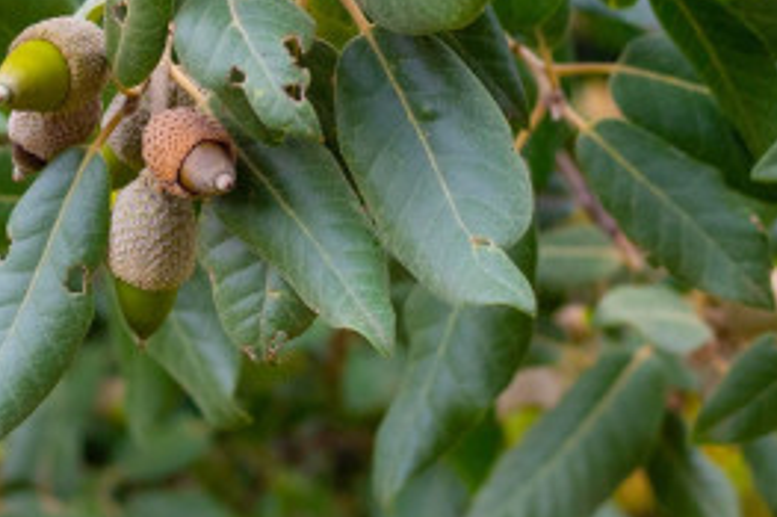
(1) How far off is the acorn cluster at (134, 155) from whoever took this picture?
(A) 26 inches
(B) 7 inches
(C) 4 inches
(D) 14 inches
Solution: (D) 14 inches
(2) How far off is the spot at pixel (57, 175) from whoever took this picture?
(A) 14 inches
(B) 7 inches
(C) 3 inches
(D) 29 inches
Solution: (A) 14 inches
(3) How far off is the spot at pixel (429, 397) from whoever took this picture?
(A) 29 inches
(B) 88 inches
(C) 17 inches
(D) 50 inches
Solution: (C) 17 inches
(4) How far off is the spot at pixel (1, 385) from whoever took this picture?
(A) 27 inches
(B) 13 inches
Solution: (B) 13 inches
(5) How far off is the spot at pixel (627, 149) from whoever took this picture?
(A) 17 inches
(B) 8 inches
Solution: (A) 17 inches
